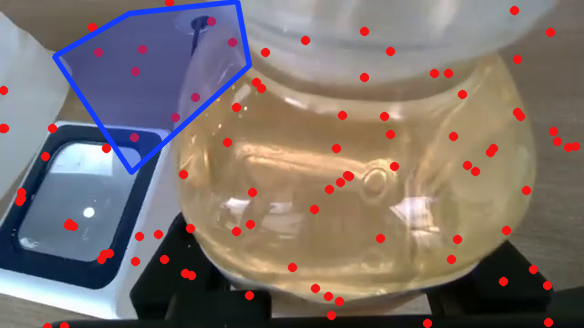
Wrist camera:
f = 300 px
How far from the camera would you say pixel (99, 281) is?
16.0 cm
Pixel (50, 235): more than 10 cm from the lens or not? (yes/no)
yes
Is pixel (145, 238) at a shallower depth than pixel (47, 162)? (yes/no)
yes
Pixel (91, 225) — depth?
17.3 cm
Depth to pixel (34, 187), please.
18.9 cm
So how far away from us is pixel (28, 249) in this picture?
17.3 cm
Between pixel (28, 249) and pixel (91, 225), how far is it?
4.0 cm
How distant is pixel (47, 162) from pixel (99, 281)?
9.6 cm
